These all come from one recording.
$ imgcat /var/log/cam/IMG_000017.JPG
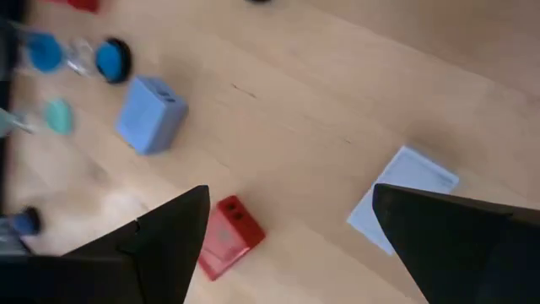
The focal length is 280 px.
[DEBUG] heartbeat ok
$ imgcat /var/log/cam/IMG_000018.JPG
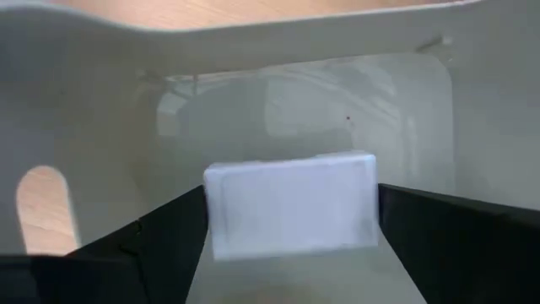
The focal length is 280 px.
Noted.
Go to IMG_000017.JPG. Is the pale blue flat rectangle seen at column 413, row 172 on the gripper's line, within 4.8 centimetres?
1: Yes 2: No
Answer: 2
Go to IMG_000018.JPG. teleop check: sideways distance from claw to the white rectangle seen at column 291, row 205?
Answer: 0.2 centimetres to the left.
